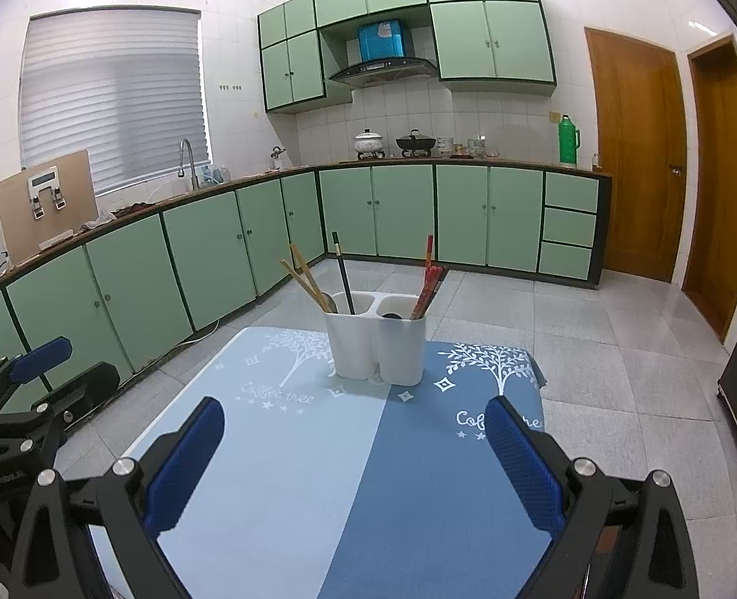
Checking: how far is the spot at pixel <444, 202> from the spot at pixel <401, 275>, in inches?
23.2in.

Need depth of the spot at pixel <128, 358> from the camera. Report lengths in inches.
47.8in.

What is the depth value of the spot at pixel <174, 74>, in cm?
153.6cm.

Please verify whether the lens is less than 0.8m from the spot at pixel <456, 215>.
No.

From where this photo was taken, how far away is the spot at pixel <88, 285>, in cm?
99.3cm.

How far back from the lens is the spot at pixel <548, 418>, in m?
0.968m.

